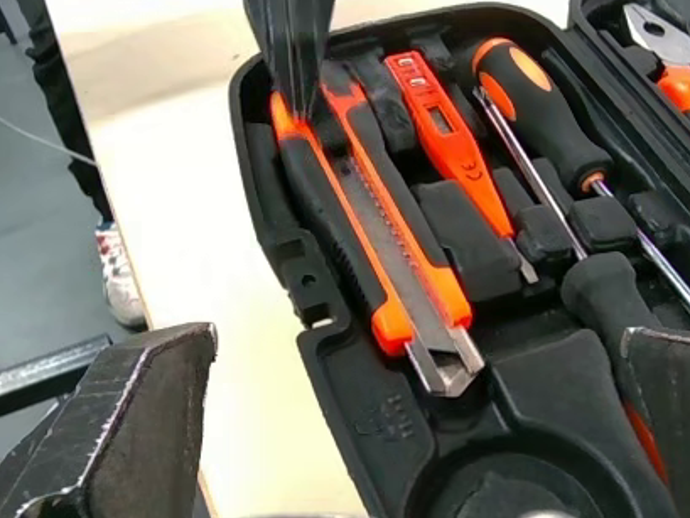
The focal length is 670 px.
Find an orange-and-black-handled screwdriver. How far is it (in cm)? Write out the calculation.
Location: (449, 144)
Edges: (445, 177), (483, 158)
Apparent size = √((483 − 445)² + (177 − 158)²) = 42 px
Physical size ≈ 1.5 cm
Depth = focal length × physical size / apparent size = 670 × 1.5 / 42 = 23.9 cm
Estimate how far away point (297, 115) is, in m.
0.24
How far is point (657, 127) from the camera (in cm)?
24.3
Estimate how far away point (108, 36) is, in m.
0.32
